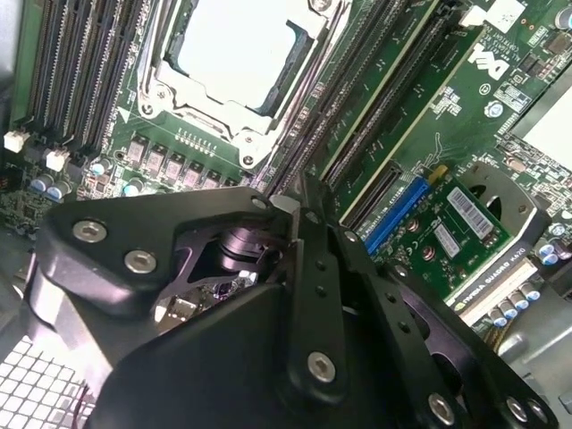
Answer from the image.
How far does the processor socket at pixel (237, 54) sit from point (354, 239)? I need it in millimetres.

95

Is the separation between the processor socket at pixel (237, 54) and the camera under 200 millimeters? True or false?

True

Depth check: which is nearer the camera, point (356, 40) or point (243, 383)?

point (243, 383)

